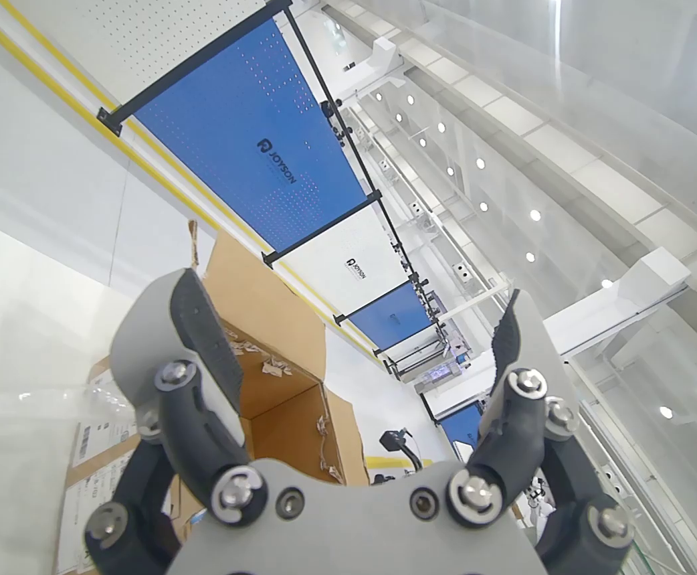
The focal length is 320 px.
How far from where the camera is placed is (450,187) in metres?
9.481

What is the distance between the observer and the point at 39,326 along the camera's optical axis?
35.5 centimetres

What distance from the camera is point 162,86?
1655 millimetres

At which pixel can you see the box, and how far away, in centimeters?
(271, 320), 48.7 centimeters

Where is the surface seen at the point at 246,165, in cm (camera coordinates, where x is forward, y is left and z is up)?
(213.7, 68.7, 82.8)

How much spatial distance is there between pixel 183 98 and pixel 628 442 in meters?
10.401

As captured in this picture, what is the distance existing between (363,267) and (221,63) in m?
2.145

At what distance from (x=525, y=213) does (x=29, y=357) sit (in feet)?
31.261

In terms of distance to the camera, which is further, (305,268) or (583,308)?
(583,308)

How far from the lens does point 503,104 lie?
7839 mm

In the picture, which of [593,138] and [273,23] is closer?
[273,23]

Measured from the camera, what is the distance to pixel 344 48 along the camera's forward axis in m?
10.387

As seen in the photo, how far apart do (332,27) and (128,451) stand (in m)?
13.735

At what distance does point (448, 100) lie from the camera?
8.843 metres

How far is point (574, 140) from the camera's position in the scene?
6.980 meters

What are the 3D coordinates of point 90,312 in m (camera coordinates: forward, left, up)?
(0.423, 0.344, -0.033)

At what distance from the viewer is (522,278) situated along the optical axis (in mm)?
8153

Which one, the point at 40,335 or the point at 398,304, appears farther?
the point at 398,304
